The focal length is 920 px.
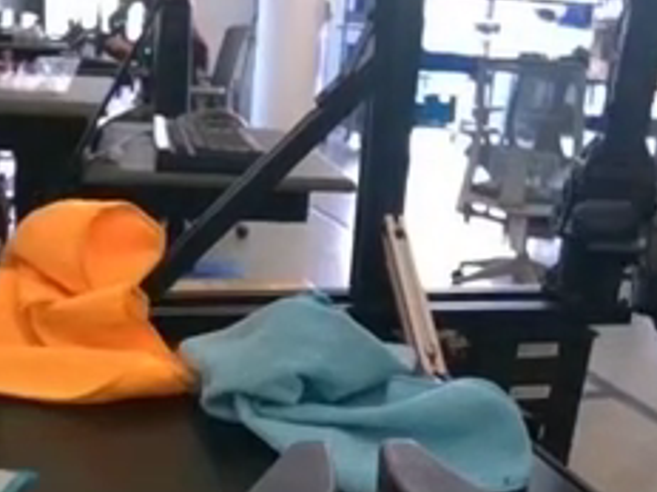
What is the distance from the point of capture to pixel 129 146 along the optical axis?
1339 millimetres

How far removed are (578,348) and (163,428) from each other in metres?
0.508

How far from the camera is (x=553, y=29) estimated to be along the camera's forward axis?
442.2 centimetres

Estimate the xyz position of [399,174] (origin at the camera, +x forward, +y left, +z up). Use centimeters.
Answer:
(83.7, -6.2, 6.2)

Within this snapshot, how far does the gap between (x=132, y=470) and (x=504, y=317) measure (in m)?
0.494

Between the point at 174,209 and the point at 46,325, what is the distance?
0.588 m

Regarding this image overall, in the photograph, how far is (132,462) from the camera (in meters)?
0.518

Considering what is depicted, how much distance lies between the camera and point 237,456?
1.776ft

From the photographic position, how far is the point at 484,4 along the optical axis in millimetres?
4369

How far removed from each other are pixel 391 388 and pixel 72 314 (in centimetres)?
23.5

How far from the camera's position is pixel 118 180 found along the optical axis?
121.9 centimetres

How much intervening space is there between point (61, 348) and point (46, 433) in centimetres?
9.8

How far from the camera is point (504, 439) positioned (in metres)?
0.573

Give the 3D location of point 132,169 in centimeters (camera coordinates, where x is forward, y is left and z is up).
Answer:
(124.6, 26.7, 10.2)

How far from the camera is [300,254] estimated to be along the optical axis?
1069 mm

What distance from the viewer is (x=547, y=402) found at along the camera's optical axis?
0.942m

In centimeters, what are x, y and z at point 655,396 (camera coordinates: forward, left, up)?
(336.2, -117.7, -55.0)

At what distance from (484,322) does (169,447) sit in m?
0.442
